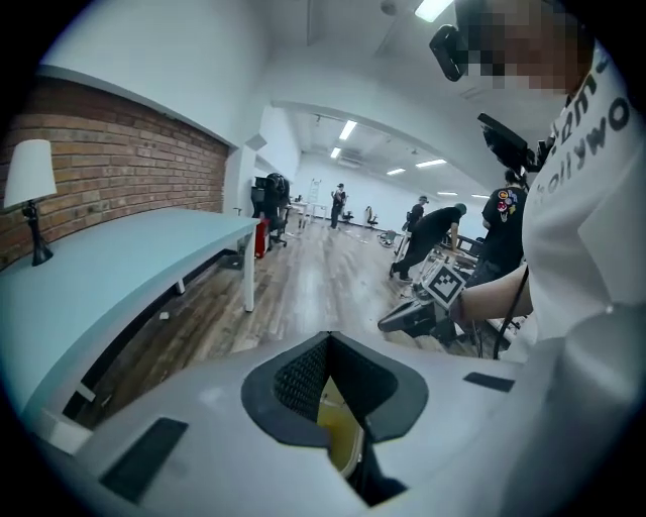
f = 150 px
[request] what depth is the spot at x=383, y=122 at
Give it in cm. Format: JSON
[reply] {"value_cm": 154.3}
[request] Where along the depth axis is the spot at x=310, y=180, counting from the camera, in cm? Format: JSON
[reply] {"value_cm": 524.3}
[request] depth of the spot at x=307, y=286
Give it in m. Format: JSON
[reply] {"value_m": 1.705}
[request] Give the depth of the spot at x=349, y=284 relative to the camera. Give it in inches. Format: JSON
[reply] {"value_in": 77.1}
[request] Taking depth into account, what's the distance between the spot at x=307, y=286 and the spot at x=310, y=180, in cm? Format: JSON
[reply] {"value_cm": 477.2}
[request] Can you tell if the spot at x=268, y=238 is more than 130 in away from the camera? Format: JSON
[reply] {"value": false}
